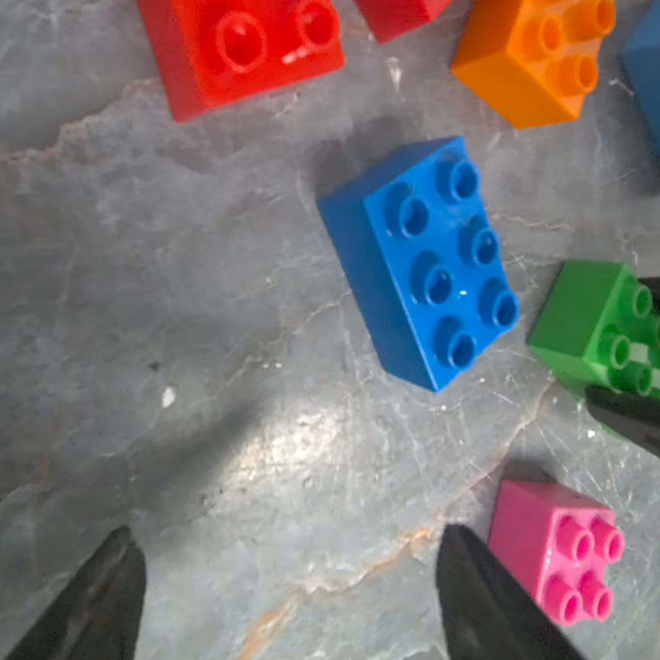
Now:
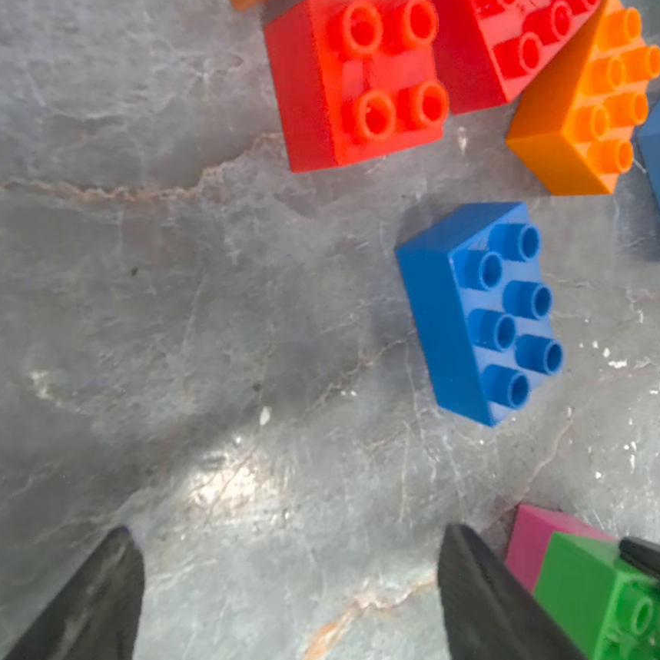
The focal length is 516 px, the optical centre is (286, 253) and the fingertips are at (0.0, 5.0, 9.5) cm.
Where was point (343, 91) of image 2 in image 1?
[200, 16]
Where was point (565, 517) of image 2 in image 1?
[553, 482]
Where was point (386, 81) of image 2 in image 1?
[253, 0]
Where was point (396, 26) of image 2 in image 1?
out of view
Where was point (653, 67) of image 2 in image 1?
out of view
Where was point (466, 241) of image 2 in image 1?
[386, 185]
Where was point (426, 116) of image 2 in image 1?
[310, 39]
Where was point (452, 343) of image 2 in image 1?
[383, 301]
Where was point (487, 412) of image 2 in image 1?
[428, 375]
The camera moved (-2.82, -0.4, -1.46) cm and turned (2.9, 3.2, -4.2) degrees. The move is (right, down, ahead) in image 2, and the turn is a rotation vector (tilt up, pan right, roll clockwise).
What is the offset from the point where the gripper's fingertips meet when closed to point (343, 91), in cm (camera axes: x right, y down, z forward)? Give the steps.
In image 1: (200, 16)
Lens distortion: small
With the camera's turn undone = (200, 16) rotated by (-2.9, -3.2, 4.2) degrees = (189, 38)
Disparity in x = 189 - 343 = -154 px
Pixels from centre = 189 - 286 = -97 px
Depth = (focal length × move right - pixels from centre × move ahead) / disparity = (516 × (-2.82) - (-97) × (-1.46)) / (-154) = (-1455.12 - 141.62) / (-154) = -1596.74 / (-154) = 10.4 cm
Right of the camera ≈ 1.2 cm
Down from the camera ≈ -3.1 cm
From the fingertips = (right, down, depth) - fingertips = (1.2, -3.1, 10.4) - (0.0, 5.0, 9.5) = (1.2, -8.1, 0.9) cm
Between the fingers? no
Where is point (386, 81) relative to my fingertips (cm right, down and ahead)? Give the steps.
In image 1: (253, 0)
Lens distortion: small
With the camera's turn undone = (253, 0) rotated by (-2.9, -3.2, 4.2) degrees = (242, 28)
Disparity in x = 242 - 386 = -144 px
Pixels from centre = 242 - 286 = -44 px
Depth = (focal length × move right - pixels from centre × move ahead) / disparity = (516 × (-2.82) - (-44) × (-1.46)) / (-144) = (-1455.12 - 64.24) / (-144) = -1519.36 / (-144) = 10.6 cm
Right of the camera ≈ 2.1 cm
Down from the camera ≈ -3.3 cm
From the fingertips = (right, down, depth) - fingertips = (2.1, -3.3, 10.6) - (0.0, 5.0, 9.5) = (2.1, -8.3, 1.1) cm
Between the fingers? no
